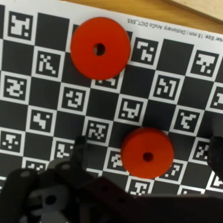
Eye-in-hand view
Is the orange disc @ (147, 145) small enough across to fit a 2 inches opening? Return a boolean.
true
Please compute the straight-line distance between the checkerboard @ (13, 114) and the orange disc @ (147, 145). (Unit: inches) Round it. Spell it out.
four inches
